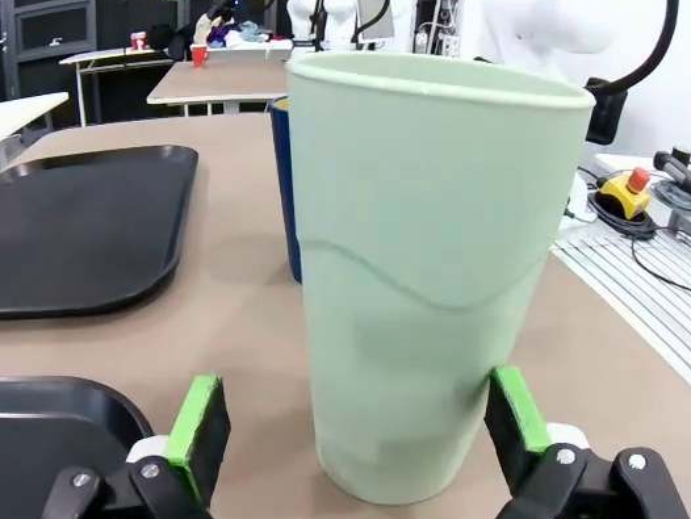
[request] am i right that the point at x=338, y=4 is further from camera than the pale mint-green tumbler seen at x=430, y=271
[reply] yes
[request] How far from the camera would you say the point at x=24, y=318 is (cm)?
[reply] 26.4 centimeters
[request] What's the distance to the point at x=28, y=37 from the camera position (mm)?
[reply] 3578 millimeters
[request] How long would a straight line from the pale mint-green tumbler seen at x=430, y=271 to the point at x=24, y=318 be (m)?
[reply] 0.282 meters
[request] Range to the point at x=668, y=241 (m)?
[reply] 0.760 meters
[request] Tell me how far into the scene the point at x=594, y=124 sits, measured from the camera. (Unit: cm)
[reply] 255.5 centimeters
